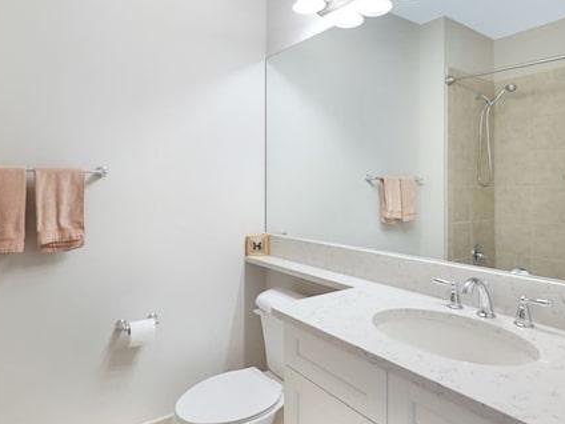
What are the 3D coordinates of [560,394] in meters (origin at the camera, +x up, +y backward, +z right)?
(-0.33, -0.68, 0.51)

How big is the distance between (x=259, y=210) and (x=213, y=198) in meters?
0.30

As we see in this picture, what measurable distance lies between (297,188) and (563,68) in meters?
1.23

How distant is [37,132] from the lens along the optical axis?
1342mm

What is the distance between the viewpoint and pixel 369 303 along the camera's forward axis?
3.88 ft

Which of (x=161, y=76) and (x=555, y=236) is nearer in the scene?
(x=555, y=236)

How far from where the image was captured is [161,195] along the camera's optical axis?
1664 mm

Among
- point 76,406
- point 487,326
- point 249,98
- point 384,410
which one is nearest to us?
point 384,410

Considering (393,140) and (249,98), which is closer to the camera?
(393,140)

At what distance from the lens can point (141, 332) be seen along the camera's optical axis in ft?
5.03

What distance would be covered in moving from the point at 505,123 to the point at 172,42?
149 centimetres

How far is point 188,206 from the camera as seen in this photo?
1753 millimetres

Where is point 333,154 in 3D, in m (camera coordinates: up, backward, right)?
(0.32, -1.90, 0.27)

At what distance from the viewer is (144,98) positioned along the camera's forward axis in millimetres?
1593

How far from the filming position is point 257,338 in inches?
80.2

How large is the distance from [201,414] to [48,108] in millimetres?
1360

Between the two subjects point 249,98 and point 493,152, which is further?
point 249,98

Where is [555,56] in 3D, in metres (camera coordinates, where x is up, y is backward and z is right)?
(0.47, -1.07, 0.81)

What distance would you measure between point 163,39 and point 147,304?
131 cm

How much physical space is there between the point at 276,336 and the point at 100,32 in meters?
1.62

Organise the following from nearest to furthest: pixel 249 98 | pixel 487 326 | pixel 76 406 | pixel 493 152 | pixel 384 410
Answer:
pixel 384 410
pixel 487 326
pixel 493 152
pixel 76 406
pixel 249 98

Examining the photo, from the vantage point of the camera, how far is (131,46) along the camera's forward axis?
1547 mm

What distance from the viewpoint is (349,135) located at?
6.02 feet
